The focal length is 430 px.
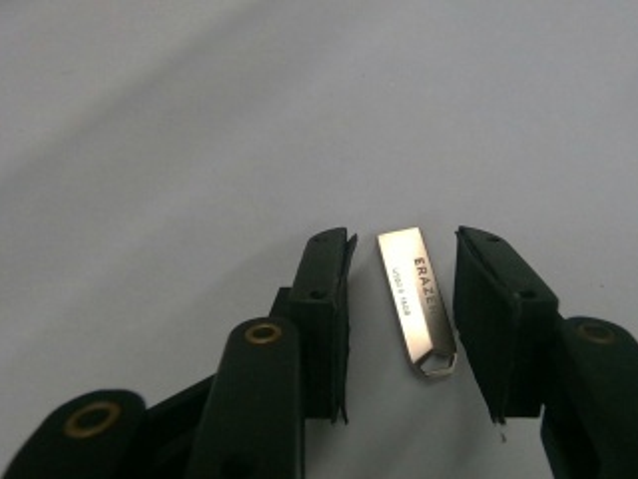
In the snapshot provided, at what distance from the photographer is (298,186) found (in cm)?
12.5

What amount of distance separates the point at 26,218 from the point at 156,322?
0.155ft

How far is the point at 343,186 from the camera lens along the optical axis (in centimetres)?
12.5

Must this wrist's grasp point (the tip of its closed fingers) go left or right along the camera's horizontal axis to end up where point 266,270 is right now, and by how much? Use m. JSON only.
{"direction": "left", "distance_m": 0.033}

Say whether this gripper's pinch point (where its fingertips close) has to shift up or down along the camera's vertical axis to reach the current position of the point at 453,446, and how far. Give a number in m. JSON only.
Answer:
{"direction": "down", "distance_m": 0.041}

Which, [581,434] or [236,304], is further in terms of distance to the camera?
[236,304]

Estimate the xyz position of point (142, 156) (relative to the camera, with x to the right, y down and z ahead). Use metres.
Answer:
(-0.051, -0.024, 0.129)

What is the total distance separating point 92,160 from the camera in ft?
0.423

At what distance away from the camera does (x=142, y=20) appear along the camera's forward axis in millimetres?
149

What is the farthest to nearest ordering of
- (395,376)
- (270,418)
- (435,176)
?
1. (435,176)
2. (395,376)
3. (270,418)

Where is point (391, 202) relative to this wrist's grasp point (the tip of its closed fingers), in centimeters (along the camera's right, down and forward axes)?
(0.1, -1.8, 1.0)

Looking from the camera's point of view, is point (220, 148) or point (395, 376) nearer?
point (395, 376)

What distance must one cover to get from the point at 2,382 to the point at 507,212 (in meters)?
0.135

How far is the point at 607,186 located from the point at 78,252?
0.151m

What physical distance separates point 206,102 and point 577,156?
0.381 ft

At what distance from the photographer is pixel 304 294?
75 millimetres

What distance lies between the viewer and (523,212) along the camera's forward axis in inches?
4.76

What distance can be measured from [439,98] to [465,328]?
76 millimetres

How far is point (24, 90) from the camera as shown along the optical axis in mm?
139

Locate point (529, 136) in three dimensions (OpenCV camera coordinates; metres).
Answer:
(0.066, -0.032, 0.131)

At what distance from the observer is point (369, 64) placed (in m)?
0.142

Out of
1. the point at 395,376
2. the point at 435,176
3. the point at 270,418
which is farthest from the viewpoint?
the point at 435,176

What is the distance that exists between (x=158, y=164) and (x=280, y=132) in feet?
0.118

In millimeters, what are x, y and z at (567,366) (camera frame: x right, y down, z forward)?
(36, 19, 60)

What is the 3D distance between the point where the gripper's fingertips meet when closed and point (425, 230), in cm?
1.6

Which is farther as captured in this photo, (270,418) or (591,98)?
(591,98)

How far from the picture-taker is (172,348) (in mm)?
109
